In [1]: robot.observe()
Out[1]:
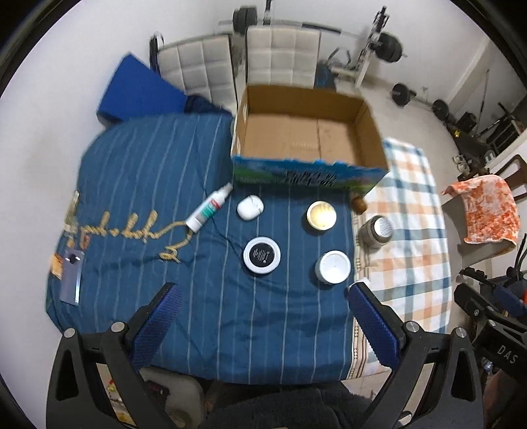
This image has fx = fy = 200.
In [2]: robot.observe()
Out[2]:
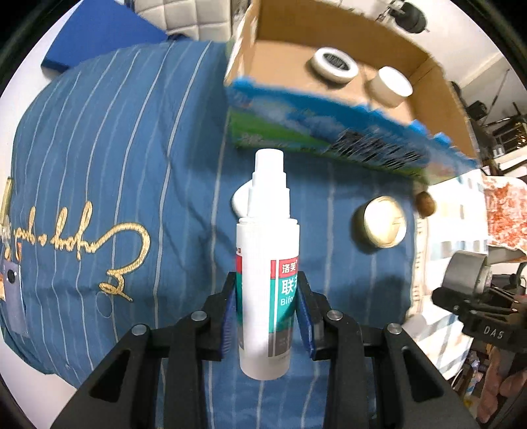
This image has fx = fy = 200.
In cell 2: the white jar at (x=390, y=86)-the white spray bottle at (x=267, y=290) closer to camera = the white spray bottle
